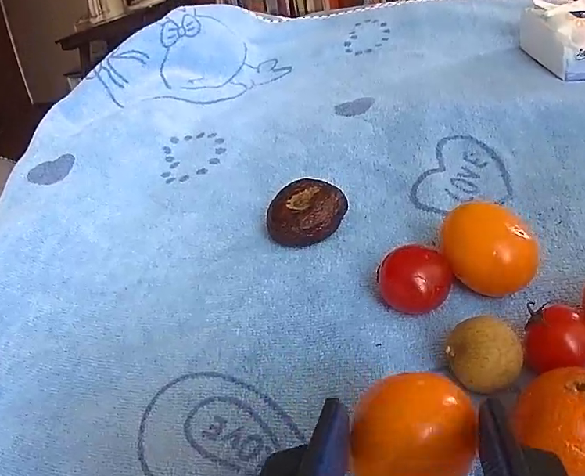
sensor-to-point at column 319, row 331 distance (centimeters) ... 19.8
depth at the point at column 23, row 455 (centimeters) ... 16.6
depth excess of the point at column 341, row 153 over the point at column 464, row 270 (centimeters) ... 12.2
